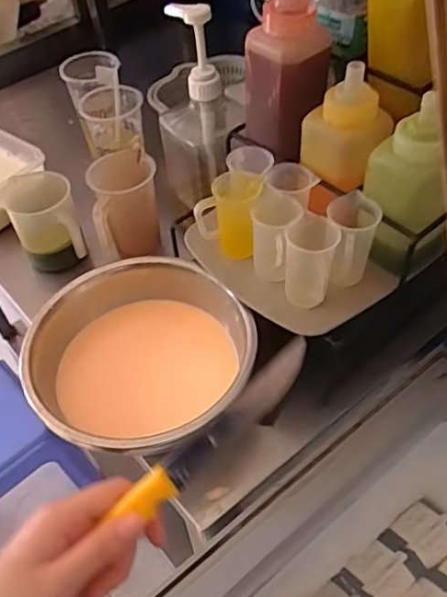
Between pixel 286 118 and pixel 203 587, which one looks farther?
pixel 286 118

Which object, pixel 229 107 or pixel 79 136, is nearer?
pixel 229 107

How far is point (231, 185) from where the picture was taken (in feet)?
2.041

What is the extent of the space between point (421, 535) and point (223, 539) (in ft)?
0.965

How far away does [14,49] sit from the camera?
120.4cm

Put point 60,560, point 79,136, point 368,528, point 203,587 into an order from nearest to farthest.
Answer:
point 60,560
point 203,587
point 368,528
point 79,136

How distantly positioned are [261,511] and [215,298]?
0.248m

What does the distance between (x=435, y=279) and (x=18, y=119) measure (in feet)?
2.706

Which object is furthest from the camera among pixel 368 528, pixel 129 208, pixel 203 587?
pixel 129 208

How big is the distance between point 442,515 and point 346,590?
0.157 m

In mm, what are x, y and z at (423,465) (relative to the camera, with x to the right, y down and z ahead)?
(245, 205, 675)

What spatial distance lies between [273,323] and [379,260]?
0.136 m

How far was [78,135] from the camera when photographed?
1088 millimetres

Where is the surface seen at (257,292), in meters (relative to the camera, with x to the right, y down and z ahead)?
(0.037, -0.006, 0.626)

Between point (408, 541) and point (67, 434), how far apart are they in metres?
0.456

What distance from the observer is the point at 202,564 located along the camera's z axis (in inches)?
21.32

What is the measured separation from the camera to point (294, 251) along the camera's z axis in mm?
558

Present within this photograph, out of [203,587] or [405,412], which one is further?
[405,412]

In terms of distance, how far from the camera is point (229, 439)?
62.0 cm

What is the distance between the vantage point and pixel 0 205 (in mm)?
831

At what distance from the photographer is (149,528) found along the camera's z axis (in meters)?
0.323

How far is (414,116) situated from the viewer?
547 mm

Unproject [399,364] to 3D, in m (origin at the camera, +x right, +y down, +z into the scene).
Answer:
(0.212, 0.080, 0.673)
